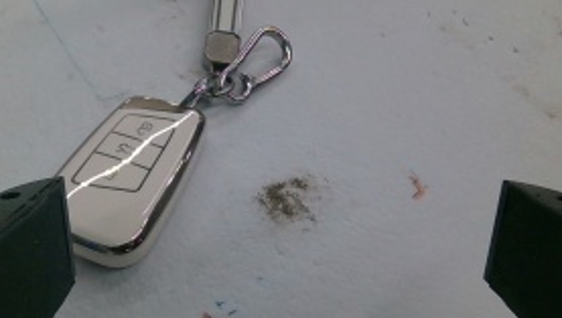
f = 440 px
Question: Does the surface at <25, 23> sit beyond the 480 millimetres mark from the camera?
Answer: Nope.

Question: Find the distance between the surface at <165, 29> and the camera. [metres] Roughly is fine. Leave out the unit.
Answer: 0.21

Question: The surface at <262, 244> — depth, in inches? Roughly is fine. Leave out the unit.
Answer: 6

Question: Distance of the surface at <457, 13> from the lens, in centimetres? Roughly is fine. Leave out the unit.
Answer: 26

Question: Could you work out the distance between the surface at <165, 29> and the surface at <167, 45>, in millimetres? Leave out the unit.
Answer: 12

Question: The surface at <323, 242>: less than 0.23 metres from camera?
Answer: Yep.

